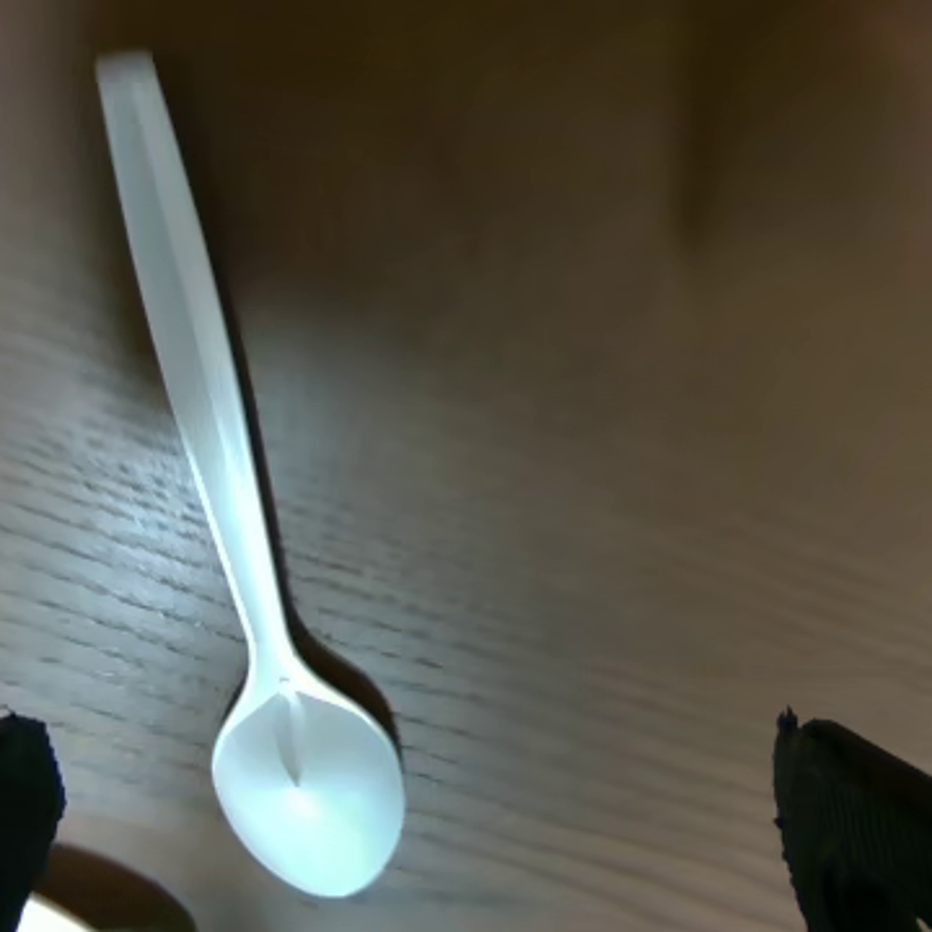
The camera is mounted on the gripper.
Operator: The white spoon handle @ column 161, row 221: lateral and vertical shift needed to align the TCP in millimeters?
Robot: left 37 millimetres and up 49 millimetres
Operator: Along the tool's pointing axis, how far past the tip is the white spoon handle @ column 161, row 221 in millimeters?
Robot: roughly 60 millimetres
